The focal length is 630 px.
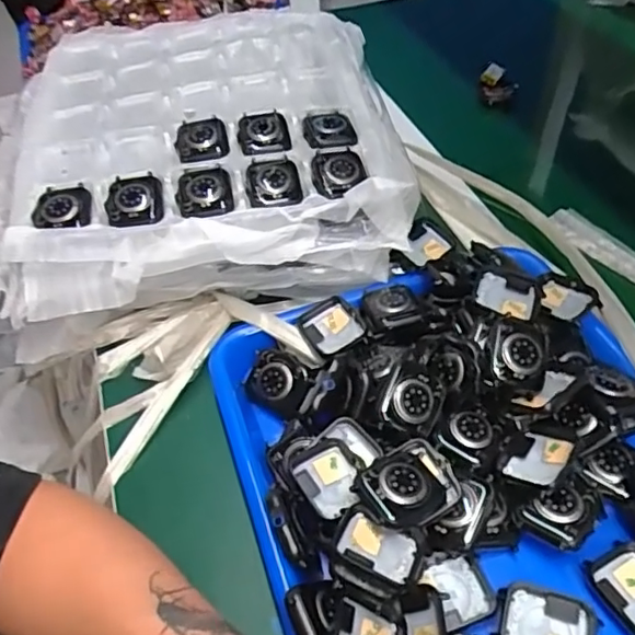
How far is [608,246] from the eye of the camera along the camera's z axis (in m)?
0.500

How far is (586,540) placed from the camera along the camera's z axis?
1.100 ft

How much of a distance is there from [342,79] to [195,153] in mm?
157

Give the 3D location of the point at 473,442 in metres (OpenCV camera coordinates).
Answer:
(0.090, 0.072, 0.359)

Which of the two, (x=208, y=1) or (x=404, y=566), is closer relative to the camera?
(x=404, y=566)

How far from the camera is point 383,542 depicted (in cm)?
32.3

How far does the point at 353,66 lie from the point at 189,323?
0.277 m

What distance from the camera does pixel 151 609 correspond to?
0.264 m

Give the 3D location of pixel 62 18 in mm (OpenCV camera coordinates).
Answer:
(-312, -367, 768)

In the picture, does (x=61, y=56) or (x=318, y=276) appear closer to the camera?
(x=318, y=276)

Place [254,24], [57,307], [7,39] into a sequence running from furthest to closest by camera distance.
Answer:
[7,39] → [254,24] → [57,307]

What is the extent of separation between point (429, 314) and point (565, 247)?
13.7 centimetres

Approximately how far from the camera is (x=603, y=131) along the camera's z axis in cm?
85.6

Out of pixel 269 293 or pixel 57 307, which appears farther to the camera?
pixel 269 293

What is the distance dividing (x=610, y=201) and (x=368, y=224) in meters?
1.561

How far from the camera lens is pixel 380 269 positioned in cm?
45.1

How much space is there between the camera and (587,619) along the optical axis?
0.308 metres

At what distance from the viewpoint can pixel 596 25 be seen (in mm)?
864

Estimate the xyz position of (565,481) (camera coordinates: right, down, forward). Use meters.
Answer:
(0.134, 0.088, 0.338)

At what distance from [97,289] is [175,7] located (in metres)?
0.464

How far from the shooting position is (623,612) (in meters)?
0.309

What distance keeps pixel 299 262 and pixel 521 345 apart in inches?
6.23

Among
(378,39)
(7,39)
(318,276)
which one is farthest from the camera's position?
(7,39)
